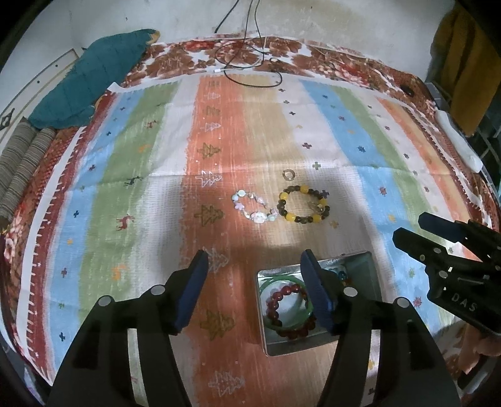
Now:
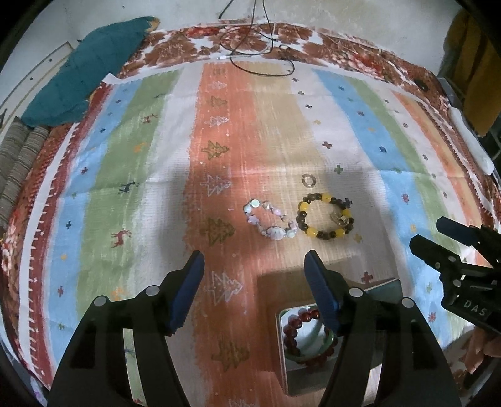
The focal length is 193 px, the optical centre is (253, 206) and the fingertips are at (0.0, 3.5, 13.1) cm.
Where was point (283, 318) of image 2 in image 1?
[265, 291]
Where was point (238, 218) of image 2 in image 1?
[226, 205]
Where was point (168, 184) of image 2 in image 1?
[168, 178]
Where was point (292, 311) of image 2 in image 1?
[274, 284]
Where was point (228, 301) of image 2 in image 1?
[215, 273]
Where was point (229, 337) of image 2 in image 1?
[215, 306]
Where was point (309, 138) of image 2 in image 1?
[291, 140]
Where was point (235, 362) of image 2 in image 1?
[221, 331]
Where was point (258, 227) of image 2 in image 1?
[243, 212]
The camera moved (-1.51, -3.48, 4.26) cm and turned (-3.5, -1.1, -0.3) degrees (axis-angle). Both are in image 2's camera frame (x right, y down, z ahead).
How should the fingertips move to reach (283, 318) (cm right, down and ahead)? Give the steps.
Same point in image 1: (265, 291)
Lens distortion: too large to triangulate
Depth by eye ≈ 18.8 cm
Right of the camera ≈ 3.3 cm
Down from the camera ≈ 12.6 cm
Offset = (right, down, depth) - fingertips = (3.3, 12.6, 18.8) - (0.0, 3.5, 13.1) = (3.3, 9.1, 5.7) cm
Would closing now pinch that exact spot? no
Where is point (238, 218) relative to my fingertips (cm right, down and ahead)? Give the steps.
Same point in image 1: (226, 205)
Lens distortion: small
Without the rotation = (226, 205) rotated by (3.5, 1.1, 0.3) degrees = (230, 193)
Parallax in y = 193 - 218 = -25 px
Pixels from centre = 193 - 206 = -13 px
Depth = (focal length · move down - pixels from centre · move ahead) / parallax = (193 · (-3.48) - (-13) · 4.26) / (-25) = (-671.64 - (-55.38)) / (-25) = -616.26 / (-25) = 24.7 cm
Right of the camera = (x - centre x) · depth / focal length = (238 - 253) · 24.7 / 193 = -1.9 cm
Down from the camera = (y - centre y) · depth / focal length = (218 - 206) · 24.7 / 193 = 1.5 cm
Offset = (right, down, depth) - fingertips = (-1.9, 1.5, 24.7) - (0.0, 3.5, 13.1) = (-1.9, -2.0, 11.6) cm
Would closing now pinch that exact spot? no
